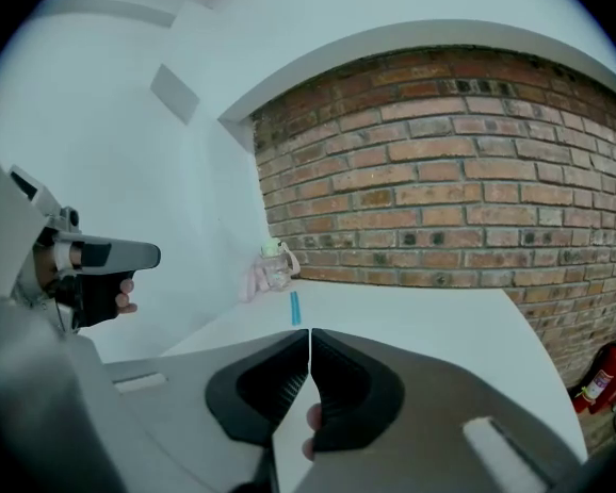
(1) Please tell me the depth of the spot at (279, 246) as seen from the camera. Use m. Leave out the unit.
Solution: 0.534
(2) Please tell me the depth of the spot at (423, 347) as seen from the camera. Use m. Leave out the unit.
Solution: 0.231
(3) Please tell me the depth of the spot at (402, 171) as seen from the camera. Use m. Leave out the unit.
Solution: 0.370
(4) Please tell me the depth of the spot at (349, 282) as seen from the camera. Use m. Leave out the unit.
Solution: 0.533
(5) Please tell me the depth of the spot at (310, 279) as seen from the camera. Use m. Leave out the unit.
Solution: 0.613
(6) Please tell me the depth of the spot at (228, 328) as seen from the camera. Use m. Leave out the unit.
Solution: 0.387
